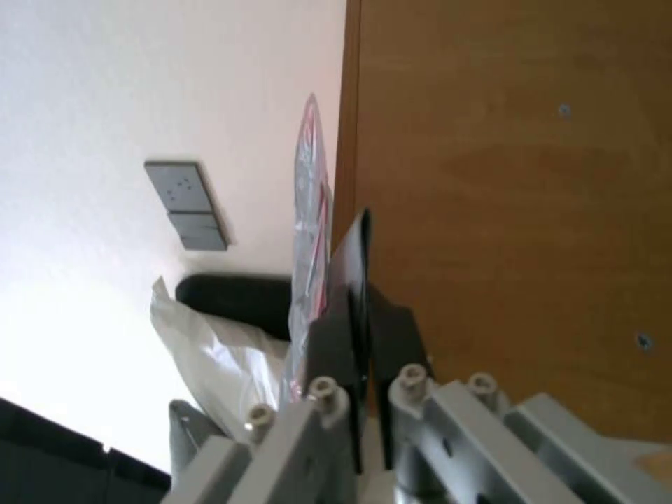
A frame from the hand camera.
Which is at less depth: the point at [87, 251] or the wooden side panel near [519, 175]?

The wooden side panel near [519, 175], it seems.

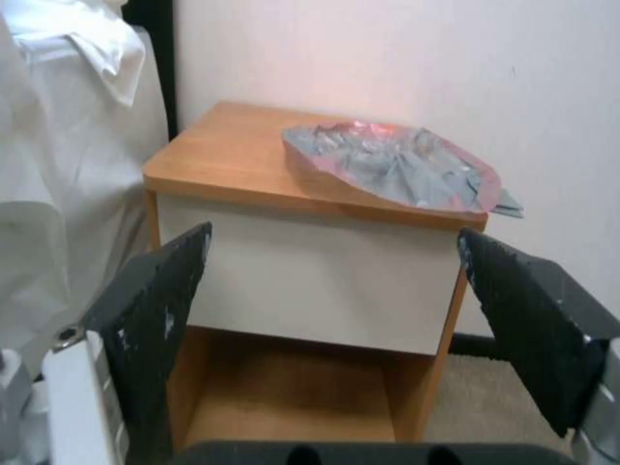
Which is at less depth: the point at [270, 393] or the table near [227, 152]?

The table near [227, 152], it seems.

